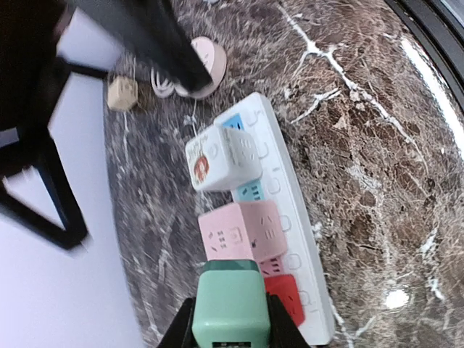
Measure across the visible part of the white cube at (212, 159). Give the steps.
Physical size ≈ 7.6 cm
Opposite edges: (188, 166), (256, 148)
Apparent size = sqrt((256 - 188)^2 + (166 - 148)^2) = 70 px
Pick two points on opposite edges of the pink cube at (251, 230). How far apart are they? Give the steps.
Physical size ≈ 8.1 cm
Opposite edges: (204, 242), (281, 224)
Apparent size = sqrt((281 - 204)^2 + (242 - 224)^2) = 79 px
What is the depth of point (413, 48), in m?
0.184
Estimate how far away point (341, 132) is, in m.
0.243
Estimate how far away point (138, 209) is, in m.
0.508
